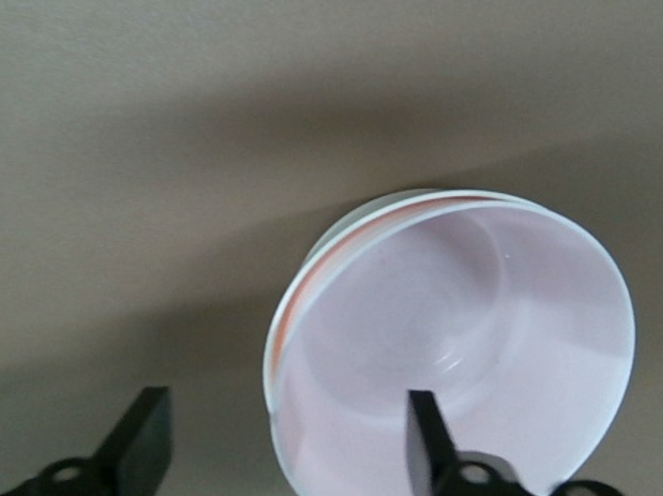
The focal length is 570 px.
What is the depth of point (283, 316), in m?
0.172
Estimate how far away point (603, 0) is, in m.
0.200
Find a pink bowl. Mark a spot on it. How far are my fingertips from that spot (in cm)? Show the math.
Where the fingertips would meet: pixel (288, 413), depth ≈ 16.4 cm
Pink bowl: pixel (464, 325), depth ≈ 22.1 cm
Forward = object depth − fingertip depth = 22.1 − 16.4 = 5.7 cm
Right of the fingertips ≈ 6.5 cm
Down from the fingertips ≈ -1.3 cm
Straight-line distance = √(forward² + right² + down²) = √(5.7² + 6.5² + (-1.3)²) = 8.7 cm
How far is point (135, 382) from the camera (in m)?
0.220
